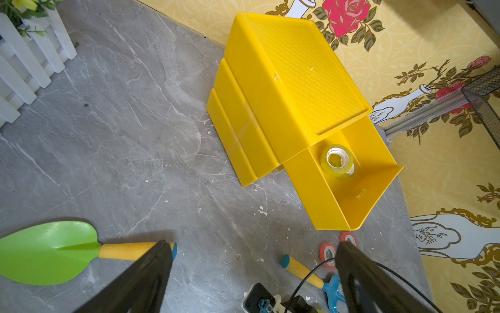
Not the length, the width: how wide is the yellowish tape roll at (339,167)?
5.1 cm.
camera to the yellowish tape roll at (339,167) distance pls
28.5 cm.
